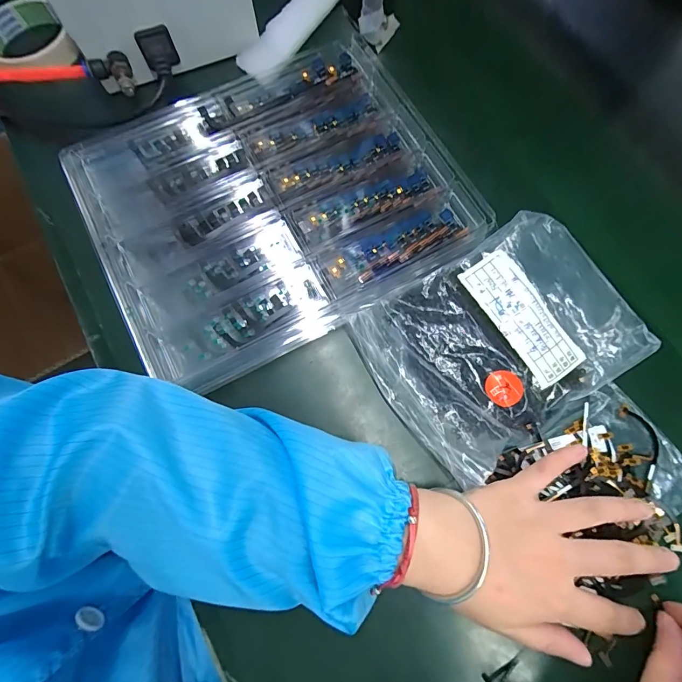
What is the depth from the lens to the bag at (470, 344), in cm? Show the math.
Opposite edges: (398, 416), (595, 264)
Actual size parallel to the image plane: about 17.9 cm
Apparent size = sqrt((595 - 398)^2 + (416 - 264)^2) = 249 px
Focal length: about 380 px
Distance from the camera = focal length * actual size / apparent size = 380 * 17.9 / 249 = 27.3 cm
